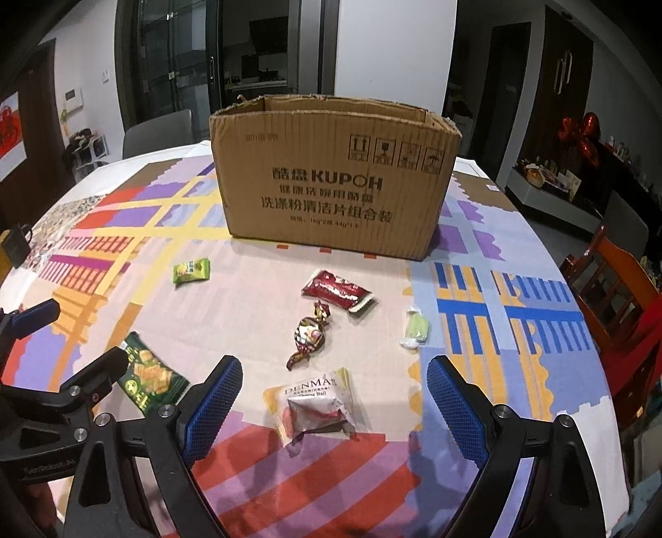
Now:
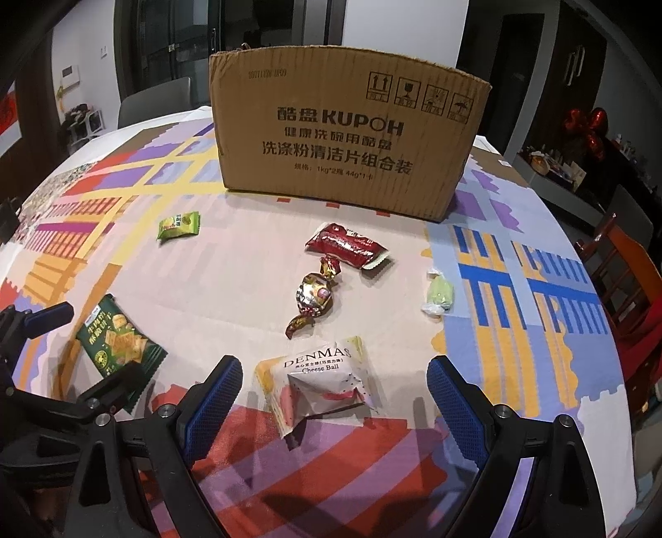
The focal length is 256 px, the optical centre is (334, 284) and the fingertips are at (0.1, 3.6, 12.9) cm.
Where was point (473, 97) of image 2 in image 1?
[444, 149]
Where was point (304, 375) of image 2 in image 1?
[300, 400]
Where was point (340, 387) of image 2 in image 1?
[327, 409]
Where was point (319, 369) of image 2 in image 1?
[311, 395]
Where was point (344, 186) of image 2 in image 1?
[334, 234]
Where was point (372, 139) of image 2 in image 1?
[356, 194]
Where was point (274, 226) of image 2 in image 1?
[274, 273]
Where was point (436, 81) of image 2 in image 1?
[409, 138]
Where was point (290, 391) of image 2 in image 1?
[289, 411]
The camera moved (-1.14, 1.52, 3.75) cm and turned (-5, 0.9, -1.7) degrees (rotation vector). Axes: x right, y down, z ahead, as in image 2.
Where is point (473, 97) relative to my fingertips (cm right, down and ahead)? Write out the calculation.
Same point in image 1: (444, 149)
Lens distortion: too large to triangulate
Estimated depth ≈ 13.2 cm
Right of the camera ≈ 10.5 cm
Down from the camera ≈ -14.1 cm
From the fingertips = (right, down, depth) - fingertips = (10.5, -14.1, 13.2) - (0.1, 3.6, 12.9) = (10.4, -17.7, 0.3) cm
Is that point where the fingertips would close? no
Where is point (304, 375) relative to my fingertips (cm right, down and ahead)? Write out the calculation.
Same point in image 1: (300, 400)
Lens distortion: too large to triangulate
Estimated depth ≈ 11.4 cm
Right of the camera ≈ -1.4 cm
Down from the camera ≈ 4.2 cm
From the fingertips = (right, down, depth) - fingertips = (-1.4, 4.2, 11.4) - (0.1, 3.6, 12.9) = (-1.5, 0.6, -1.5) cm
Is that point where the fingertips would close? yes
